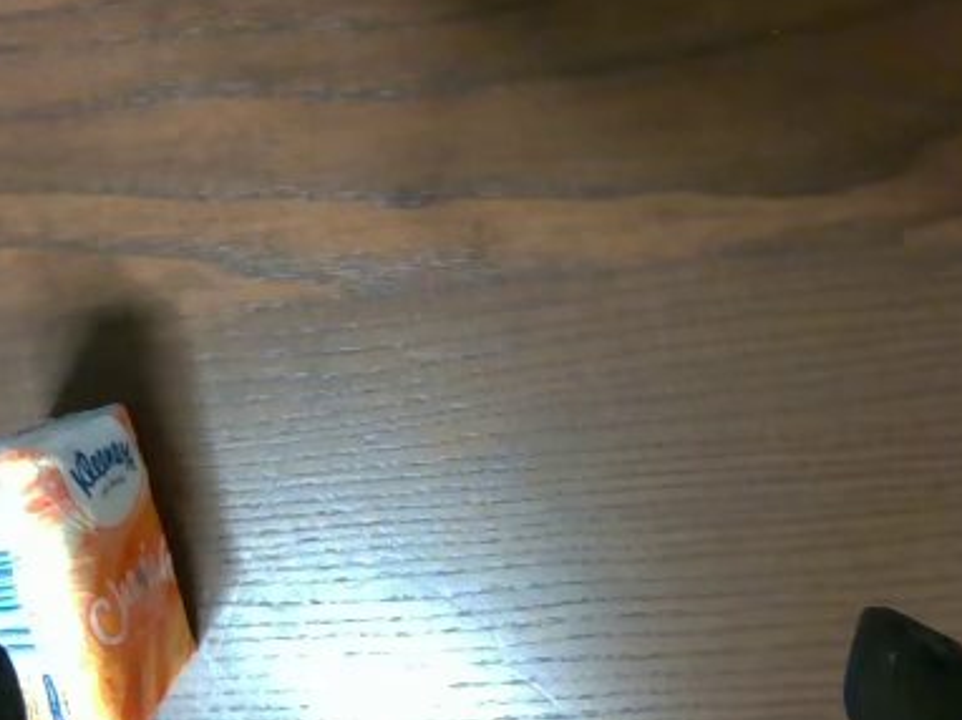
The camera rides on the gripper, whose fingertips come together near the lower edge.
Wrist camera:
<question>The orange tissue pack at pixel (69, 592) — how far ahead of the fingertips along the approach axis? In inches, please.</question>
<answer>2.7 in.</answer>
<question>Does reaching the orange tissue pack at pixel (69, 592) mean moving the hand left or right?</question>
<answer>Left.</answer>
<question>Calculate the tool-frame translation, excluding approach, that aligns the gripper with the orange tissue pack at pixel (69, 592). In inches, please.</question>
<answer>Left: 2.9 in, down: 1.5 in.</answer>
